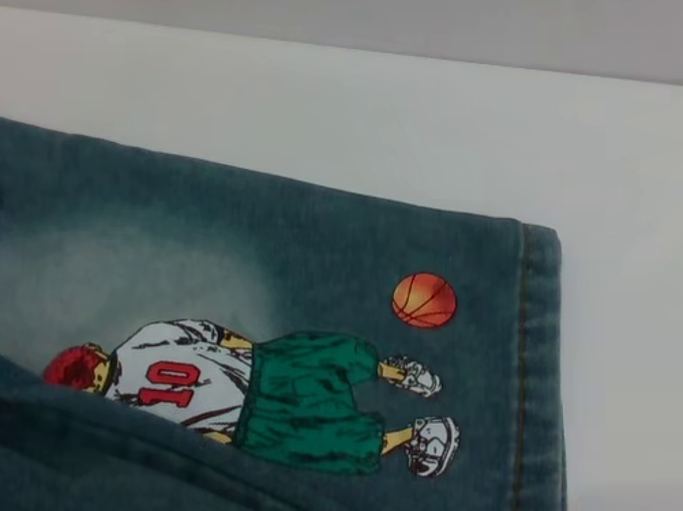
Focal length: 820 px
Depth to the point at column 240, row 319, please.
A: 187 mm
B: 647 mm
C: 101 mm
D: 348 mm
D
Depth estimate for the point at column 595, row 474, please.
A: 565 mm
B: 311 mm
B
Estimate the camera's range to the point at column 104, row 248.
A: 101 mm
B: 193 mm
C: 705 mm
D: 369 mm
D
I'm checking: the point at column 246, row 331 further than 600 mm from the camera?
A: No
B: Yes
A
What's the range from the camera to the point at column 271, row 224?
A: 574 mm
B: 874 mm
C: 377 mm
C
